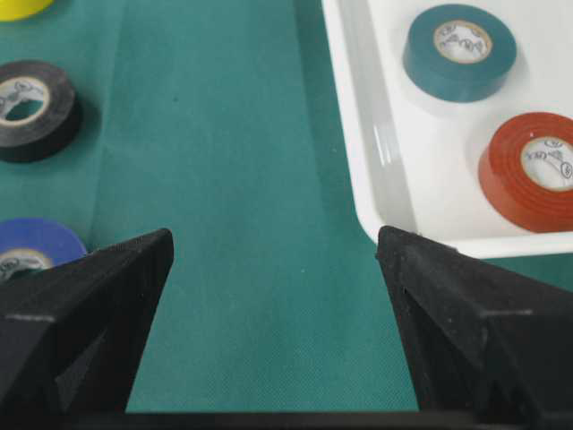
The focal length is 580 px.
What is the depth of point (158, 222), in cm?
33.1
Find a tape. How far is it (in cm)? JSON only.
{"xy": [460, 51], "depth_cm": 38.1}
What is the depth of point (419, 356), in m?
0.124
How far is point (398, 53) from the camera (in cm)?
39.5
